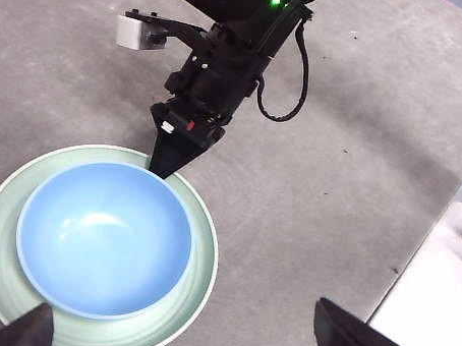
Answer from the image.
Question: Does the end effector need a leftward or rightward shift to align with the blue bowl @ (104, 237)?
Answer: Left.

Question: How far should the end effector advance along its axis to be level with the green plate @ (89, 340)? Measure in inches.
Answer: 7.4 inches.

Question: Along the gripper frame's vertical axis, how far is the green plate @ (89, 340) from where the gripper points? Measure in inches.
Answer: Down: 5.9 inches.

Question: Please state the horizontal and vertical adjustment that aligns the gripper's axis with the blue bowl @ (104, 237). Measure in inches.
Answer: Left: 2.9 inches, down: 4.1 inches.

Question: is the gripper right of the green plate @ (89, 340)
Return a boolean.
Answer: True

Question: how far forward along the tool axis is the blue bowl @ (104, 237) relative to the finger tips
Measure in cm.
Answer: 27.6 centimeters.

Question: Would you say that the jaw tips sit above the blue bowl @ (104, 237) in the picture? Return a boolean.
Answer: False.

